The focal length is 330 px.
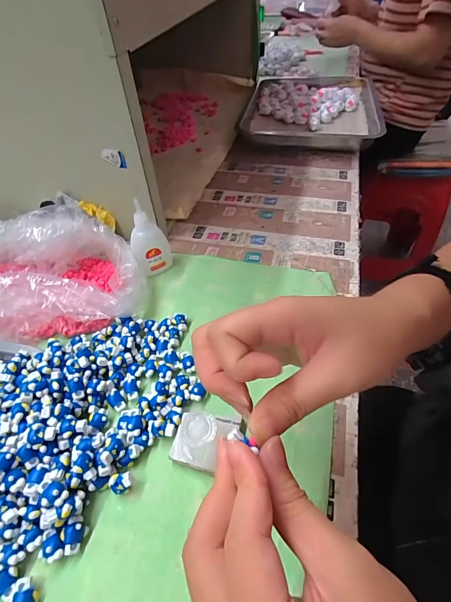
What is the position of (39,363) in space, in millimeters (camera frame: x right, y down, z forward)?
(-169, 57, 296)

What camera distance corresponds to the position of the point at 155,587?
0.214m

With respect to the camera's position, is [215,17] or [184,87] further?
[184,87]

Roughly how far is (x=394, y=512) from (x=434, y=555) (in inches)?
1.72

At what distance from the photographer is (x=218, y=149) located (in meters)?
0.579

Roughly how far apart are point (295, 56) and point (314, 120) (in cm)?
29.8

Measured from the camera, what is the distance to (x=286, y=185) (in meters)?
0.511

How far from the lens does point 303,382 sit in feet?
0.548

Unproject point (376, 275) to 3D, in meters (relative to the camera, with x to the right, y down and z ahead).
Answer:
(0.471, -0.078, 1.018)

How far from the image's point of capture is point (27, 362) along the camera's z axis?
30.5cm

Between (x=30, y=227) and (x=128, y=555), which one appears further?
(x=30, y=227)

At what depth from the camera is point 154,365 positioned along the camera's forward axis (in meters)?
0.312

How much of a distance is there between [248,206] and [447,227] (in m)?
1.206

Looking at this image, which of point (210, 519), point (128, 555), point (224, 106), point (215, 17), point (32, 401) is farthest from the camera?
point (224, 106)

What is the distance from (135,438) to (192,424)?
62 mm

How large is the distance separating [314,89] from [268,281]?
0.483m

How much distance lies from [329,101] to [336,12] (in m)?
0.232

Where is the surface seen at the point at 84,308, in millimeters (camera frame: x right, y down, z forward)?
(-144, 8, 333)

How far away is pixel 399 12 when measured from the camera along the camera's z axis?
608 mm

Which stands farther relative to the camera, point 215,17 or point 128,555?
point 215,17

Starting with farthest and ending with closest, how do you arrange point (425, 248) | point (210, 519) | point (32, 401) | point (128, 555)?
point (425, 248) → point (32, 401) → point (128, 555) → point (210, 519)

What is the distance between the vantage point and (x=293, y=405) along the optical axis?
0.545 feet

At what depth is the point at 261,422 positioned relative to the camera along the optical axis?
163 millimetres
